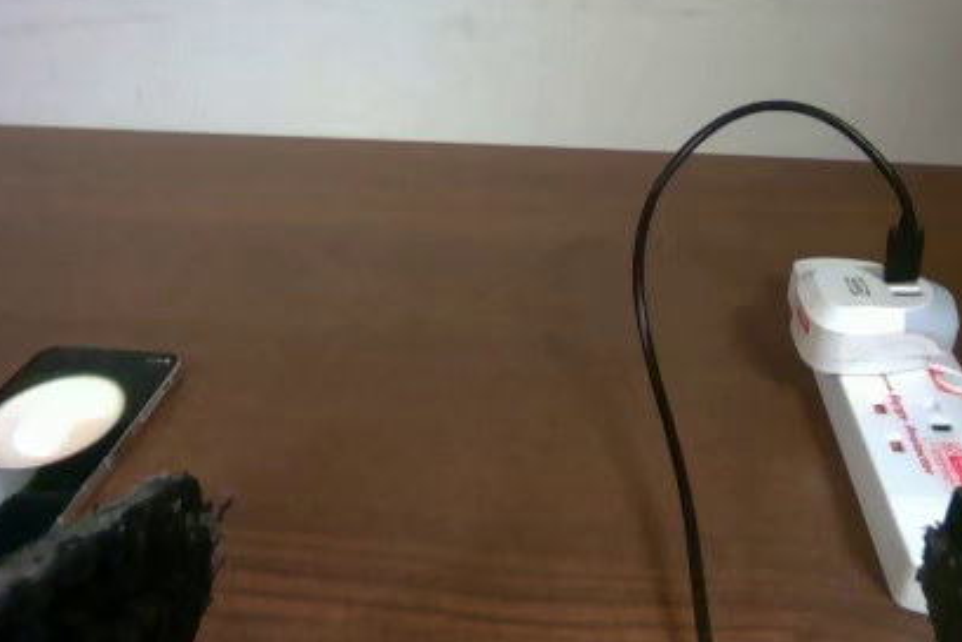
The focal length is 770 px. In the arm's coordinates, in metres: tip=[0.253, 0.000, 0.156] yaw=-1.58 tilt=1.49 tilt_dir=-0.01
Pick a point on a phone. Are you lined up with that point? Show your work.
Phone: pixel (24, 459)
Where the gripper would land if it went straight down: below the image
Offset right in the image: about -0.225 m
Offset up in the image: about 0.159 m
Image right, in the arm's axes = (cos(yaw), sin(yaw)) = (cos(-1.58), sin(-1.58)) = (-0.009, -1.000)
Image up, in the arm's axes = (-sin(yaw), cos(yaw)) = (1.000, -0.009)
Move = offset right * image right + offset up * image up = -0.225 * (-0.009, -1.000) + 0.159 * (1.000, -0.009) = (0.161, 0.224) m
Target = tip + move = (0.253, 0.000) + (0.161, 0.224) = (0.414, 0.224) m
Distance to move = sqrt(0.161^2 + 0.224^2) = 0.276 m
Lined up (within 0.02 m)? 0.276 >= 0.02, so no
